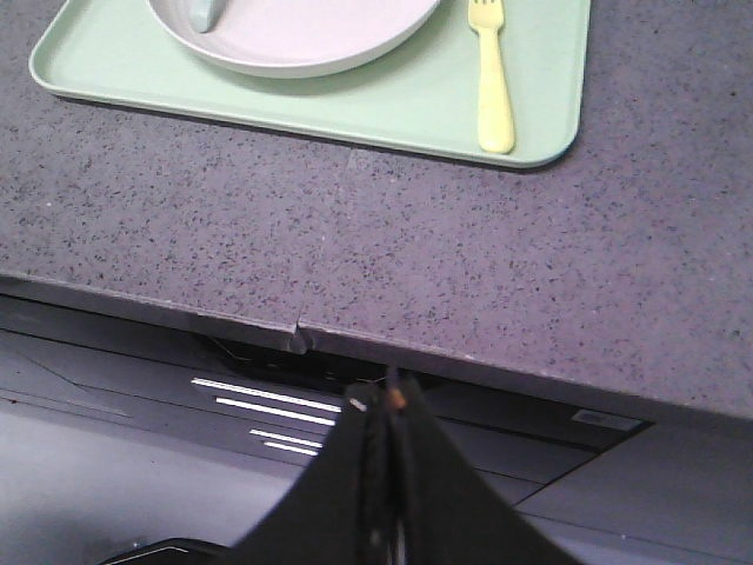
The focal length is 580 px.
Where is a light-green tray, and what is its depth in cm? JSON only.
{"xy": [106, 52], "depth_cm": 42.1}
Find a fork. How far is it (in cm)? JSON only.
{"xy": [492, 88], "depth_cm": 38.4}
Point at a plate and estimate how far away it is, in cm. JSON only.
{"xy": [262, 38], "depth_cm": 41.9}
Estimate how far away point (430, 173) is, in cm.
36.3
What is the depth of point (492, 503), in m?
0.072
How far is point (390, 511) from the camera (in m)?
0.096
